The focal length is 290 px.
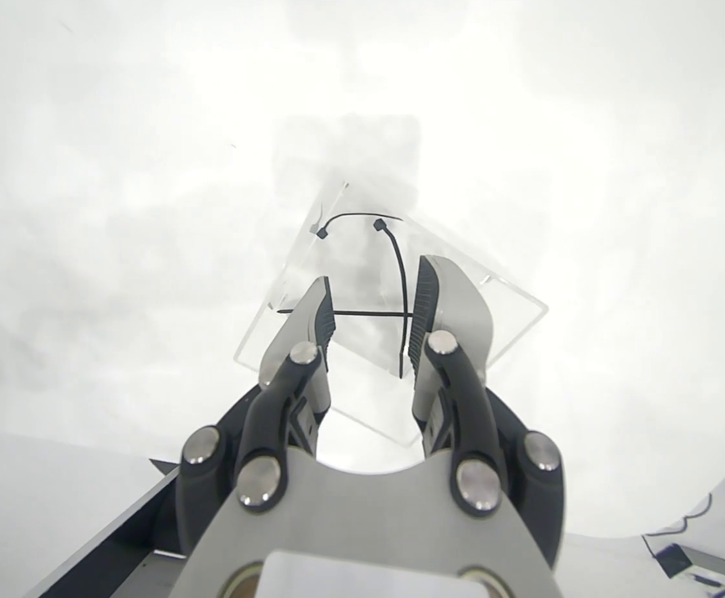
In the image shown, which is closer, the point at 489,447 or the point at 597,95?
the point at 489,447

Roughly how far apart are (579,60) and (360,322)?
151 mm

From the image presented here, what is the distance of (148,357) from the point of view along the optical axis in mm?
195

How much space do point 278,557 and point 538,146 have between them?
15.7 centimetres

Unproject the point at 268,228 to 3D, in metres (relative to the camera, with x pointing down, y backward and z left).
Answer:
(-0.037, -0.148, 0.048)

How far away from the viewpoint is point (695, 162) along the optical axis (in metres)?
0.12

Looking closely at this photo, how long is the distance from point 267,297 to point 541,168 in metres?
0.15

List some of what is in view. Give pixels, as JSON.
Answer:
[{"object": "small clear plate", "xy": [507, 307]}]

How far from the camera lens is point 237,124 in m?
0.13

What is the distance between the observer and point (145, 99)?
12.5 centimetres

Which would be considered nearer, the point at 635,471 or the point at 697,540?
the point at 635,471

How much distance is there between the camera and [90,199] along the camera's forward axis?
150 millimetres

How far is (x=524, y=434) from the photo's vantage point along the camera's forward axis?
0.234 feet

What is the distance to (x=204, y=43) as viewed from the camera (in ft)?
0.37

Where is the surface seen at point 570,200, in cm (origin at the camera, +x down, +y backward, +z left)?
(-4.6, -12.7, -9.7)

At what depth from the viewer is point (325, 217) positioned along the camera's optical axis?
14.2 cm

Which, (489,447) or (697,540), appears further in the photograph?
(697,540)

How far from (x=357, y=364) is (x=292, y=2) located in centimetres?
17.5
